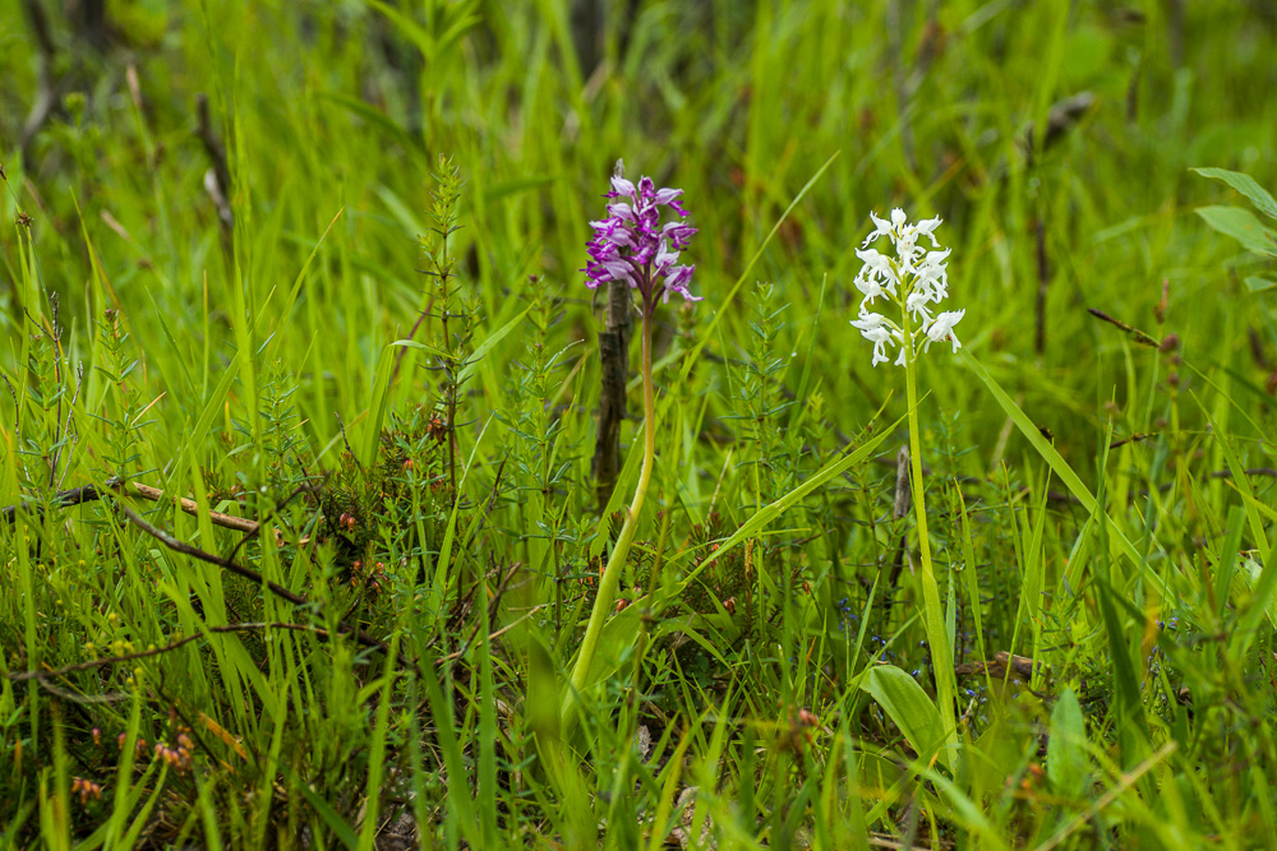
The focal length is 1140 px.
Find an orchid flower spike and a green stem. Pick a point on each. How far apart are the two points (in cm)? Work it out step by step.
Orchid flower spike: at (904, 287), depth ≈ 52.5 cm
Green stem: at (930, 574), depth ≈ 51.0 cm
Difference in the image plane ≈ 13.0 cm
Depth difference = 52.5 - 51.0 = 1.5 cm
Total distance = √(difference in the image plane² + depth difference²) = √(13.0² + 1.5²) = 13.1 cm
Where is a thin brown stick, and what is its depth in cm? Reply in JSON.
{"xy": [256, 579], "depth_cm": 50.3}
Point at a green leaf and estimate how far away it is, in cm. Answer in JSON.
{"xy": [792, 499], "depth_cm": 54.2}
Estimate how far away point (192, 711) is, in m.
0.486
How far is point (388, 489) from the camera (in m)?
0.603
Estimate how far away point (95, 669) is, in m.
0.511
